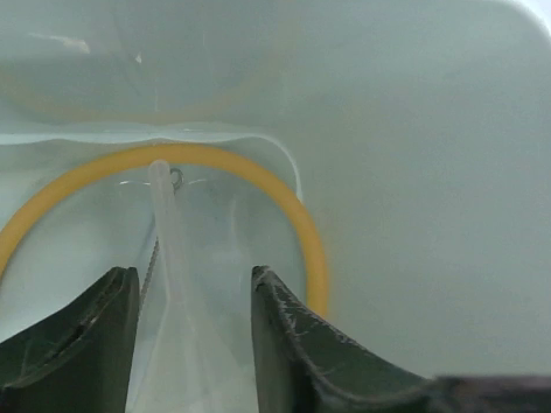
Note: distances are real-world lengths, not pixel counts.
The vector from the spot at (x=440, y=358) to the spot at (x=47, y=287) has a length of 14 centimetres.
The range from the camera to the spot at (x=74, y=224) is 18 centimetres.
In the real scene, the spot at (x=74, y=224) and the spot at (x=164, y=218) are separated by 4 centimetres, point to point.
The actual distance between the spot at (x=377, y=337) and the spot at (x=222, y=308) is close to 7 centimetres.
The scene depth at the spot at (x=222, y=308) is 21 centimetres.
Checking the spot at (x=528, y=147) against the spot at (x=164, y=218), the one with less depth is the spot at (x=528, y=147).
